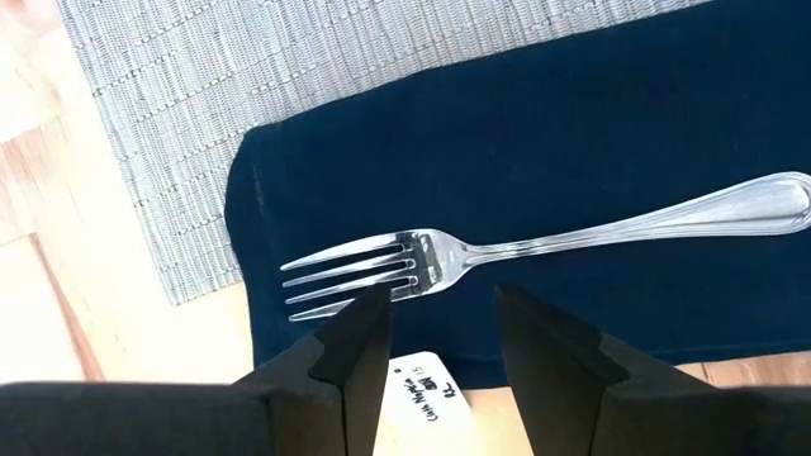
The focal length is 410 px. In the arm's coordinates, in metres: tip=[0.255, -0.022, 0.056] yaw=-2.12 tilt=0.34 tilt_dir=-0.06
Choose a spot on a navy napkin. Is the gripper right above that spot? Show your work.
Navy napkin: pixel (548, 138)
Where the gripper would land: (457, 272)
Offset right in the image ≈ 0.034 m
Offset up in the image ≈ 0.051 m
Image right, in the arm's axes = (cos(yaw), sin(yaw)) = (cos(-2.12), sin(-2.12)) = (-0.522, -0.853)
Image up, in the arm's axes = (-sin(yaw), cos(yaw)) = (0.853, -0.522)
Move = offset right · image right + offset up · image up = 0.034 · (-0.522, -0.853) + 0.051 · (0.853, -0.522) = (0.026, -0.056) m
Goal = tip + move = (0.255, -0.022) + (0.026, -0.056) = (0.281, -0.078) m
Distance to move = √(0.026² + (-0.056)²) = 0.062 m
Lined up (within 0.02 m)? 0.062 ≥ 0.02, so no
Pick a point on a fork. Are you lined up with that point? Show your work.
Fork: pixel (762, 208)
Where the gripper would land: (457, 272)
Offset right in the image ≈ 0.111 m
Offset up in the image ≈ 0.025 m
Image right, in the arm's axes = (cos(yaw), sin(yaw)) = (cos(-2.12), sin(-2.12)) = (-0.522, -0.853)
Image up, in the arm's axes = (-sin(yaw), cos(yaw)) = (0.853, -0.522)
Move = offset right · image right + offset up · image up = 0.111 · (-0.522, -0.853) + 0.025 · (0.853, -0.522) = (-0.037, -0.108) m
Goal = tip + move = (0.255, -0.022) + (-0.037, -0.108) = (0.218, -0.130) m
Distance to move = √((-0.037)² + (-0.108)²) = 0.114 m
Lined up (within 0.02 m)? 0.114 ≥ 0.02, so no
